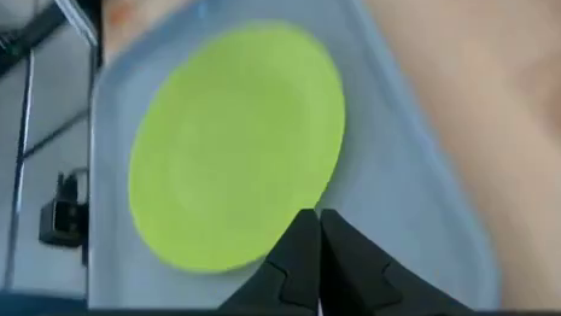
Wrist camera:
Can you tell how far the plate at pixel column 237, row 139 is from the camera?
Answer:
The distance from the camera to the plate at pixel column 237, row 139 is 36.9 cm.
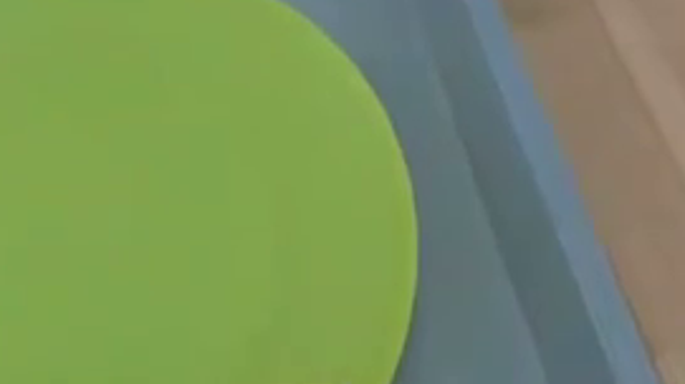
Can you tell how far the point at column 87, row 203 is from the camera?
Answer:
The distance from the camera to the point at column 87, row 203 is 26.6 cm.
